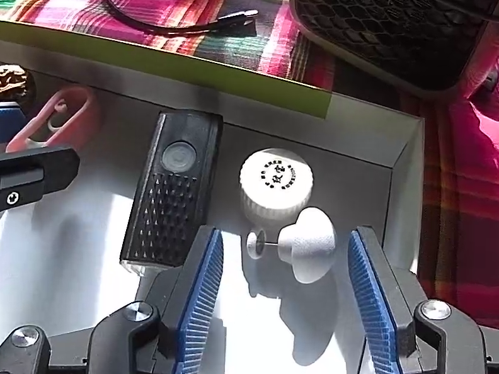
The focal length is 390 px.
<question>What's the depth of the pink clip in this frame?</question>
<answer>15 cm</answer>
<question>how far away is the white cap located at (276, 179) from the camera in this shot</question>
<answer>14 cm</answer>
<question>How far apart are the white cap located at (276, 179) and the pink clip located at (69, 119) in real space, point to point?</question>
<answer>9 cm</answer>
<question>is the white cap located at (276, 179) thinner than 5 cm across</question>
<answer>Yes</answer>
